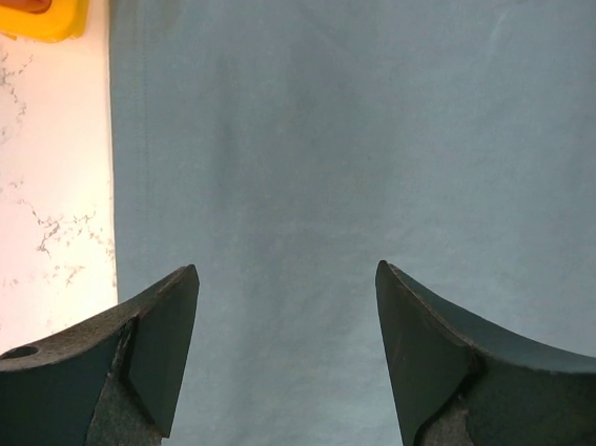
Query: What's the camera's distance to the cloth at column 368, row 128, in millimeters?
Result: 312
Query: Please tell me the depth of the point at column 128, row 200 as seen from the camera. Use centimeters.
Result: 28.9
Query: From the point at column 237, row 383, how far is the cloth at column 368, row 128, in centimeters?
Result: 22.3
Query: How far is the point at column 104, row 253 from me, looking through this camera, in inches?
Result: 11.5
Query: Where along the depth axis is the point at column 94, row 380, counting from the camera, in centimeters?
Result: 7.1
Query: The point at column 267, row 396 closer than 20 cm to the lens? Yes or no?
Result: No
